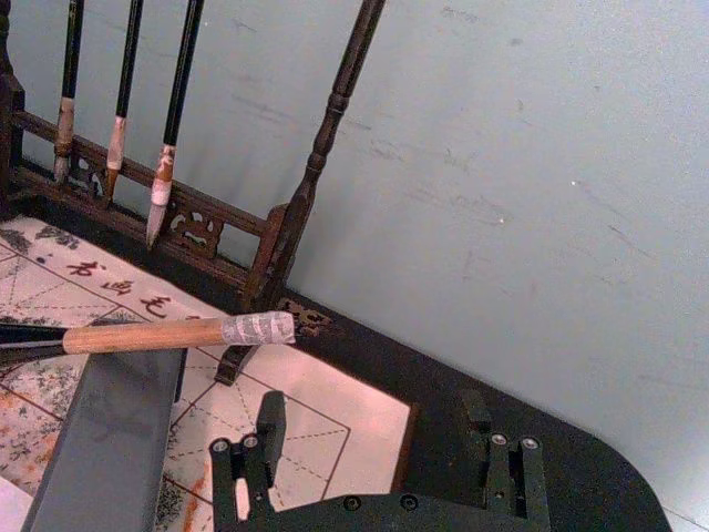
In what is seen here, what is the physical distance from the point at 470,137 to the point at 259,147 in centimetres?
19.7

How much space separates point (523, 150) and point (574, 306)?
149mm

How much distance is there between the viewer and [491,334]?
42.4 cm

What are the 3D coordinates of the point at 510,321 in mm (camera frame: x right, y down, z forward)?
(151, 53, 414)

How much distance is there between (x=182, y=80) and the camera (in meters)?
0.28

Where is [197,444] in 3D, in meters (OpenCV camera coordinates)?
(-0.093, 0.108, 0.262)

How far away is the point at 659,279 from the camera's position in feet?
1.20

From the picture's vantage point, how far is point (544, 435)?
1.297 feet

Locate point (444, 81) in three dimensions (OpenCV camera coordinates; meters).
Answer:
(0.076, -0.152, 0.357)

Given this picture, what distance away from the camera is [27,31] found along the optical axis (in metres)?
0.44

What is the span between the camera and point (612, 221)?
0.36m

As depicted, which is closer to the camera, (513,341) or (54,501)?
(54,501)

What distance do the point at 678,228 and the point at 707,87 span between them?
0.347 ft

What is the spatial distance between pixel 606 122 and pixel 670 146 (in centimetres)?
5.1

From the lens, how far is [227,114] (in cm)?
41.9

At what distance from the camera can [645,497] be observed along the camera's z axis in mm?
370

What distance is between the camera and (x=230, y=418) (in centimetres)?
28.9

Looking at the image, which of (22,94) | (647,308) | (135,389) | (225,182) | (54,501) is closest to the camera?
(54,501)

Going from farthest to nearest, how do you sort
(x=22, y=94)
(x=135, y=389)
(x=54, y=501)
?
1. (x=22, y=94)
2. (x=135, y=389)
3. (x=54, y=501)

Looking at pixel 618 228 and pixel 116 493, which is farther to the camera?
pixel 618 228

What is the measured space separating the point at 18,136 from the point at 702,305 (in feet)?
1.89

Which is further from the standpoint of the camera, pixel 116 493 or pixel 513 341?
pixel 513 341

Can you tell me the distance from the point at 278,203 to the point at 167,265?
4.76 inches
